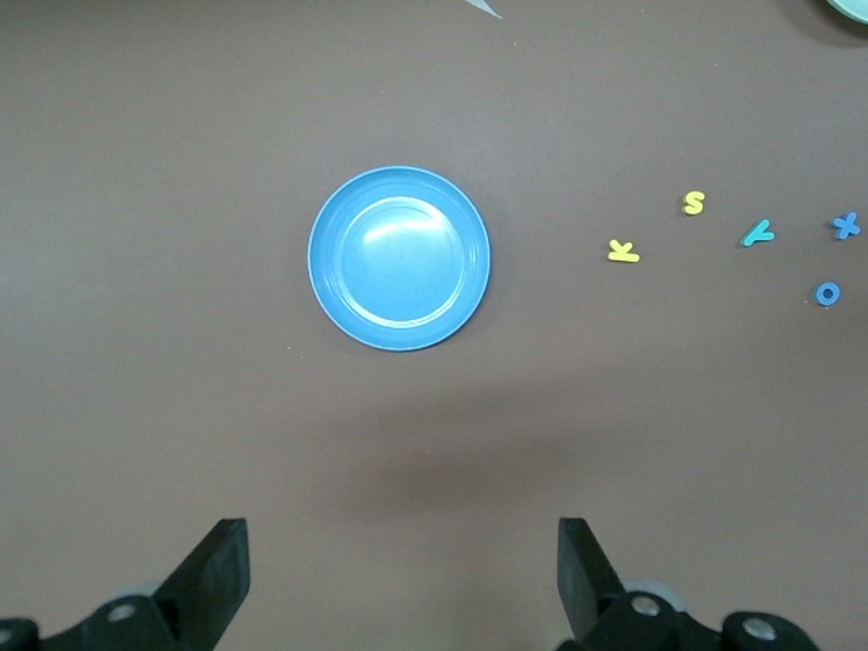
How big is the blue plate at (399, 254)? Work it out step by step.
True size ≈ 19.8 cm
Opposite edges: (399, 167), (399, 350)
Apparent size = 350 - 167 = 183 px
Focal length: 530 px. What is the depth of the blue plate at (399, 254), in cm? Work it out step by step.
Depth = focal length · true size / apparent size = 530 · 19.8 / 183 = 57.3 cm
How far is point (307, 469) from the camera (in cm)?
62.3
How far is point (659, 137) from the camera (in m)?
0.57
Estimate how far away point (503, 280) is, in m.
0.59
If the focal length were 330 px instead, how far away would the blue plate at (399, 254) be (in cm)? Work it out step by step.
Depth = focal length · true size / apparent size = 330 · 19.8 / 183 = 35.7 cm
